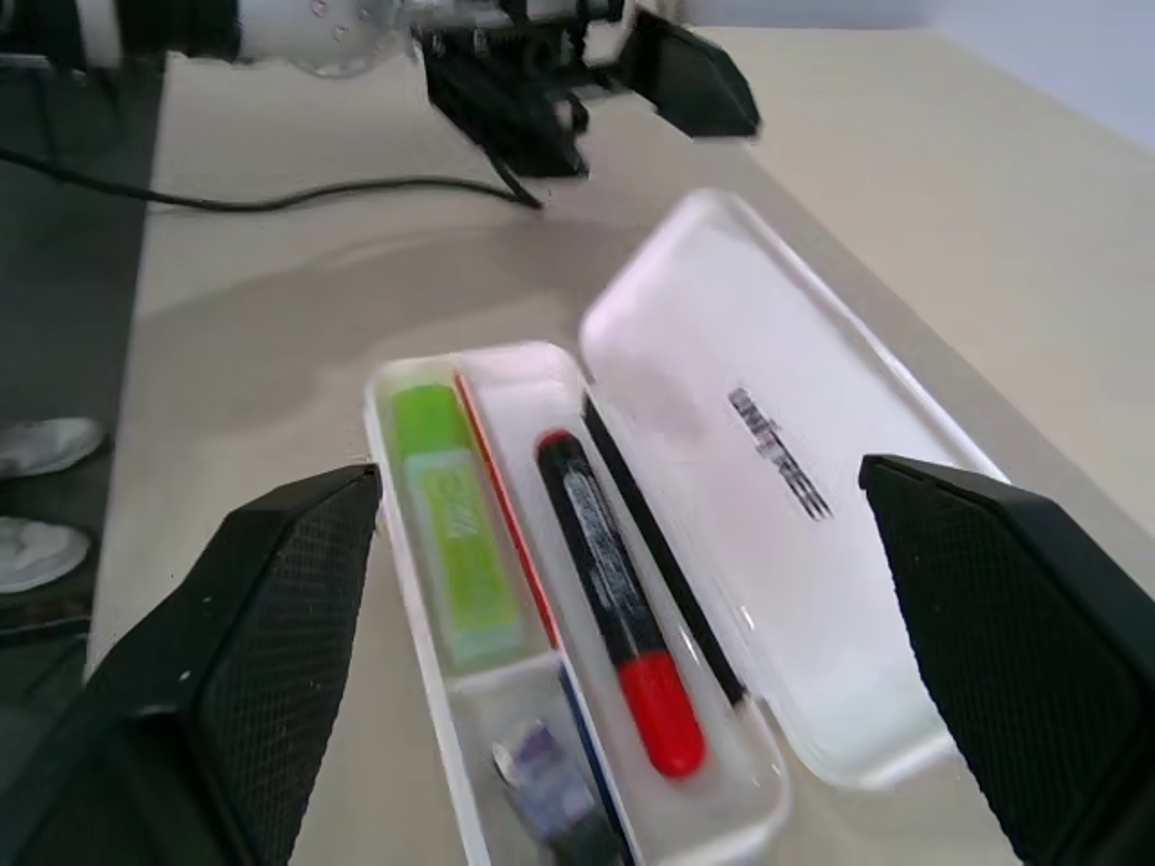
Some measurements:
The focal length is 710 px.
Query: Set the gripper width for the marker seen at x=639, y=654: how wide is it, in cm? Answer in JSON.
Result: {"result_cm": 1.7}
Query: What would the marker seen at x=639, y=654 measure tip to tip, in cm? Answer in JSON.
Result: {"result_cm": 12.3}
Query: From this vantage point, how far off is the marker seen at x=639, y=654, in cm? Answer in JSON.
Result: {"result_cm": 21.0}
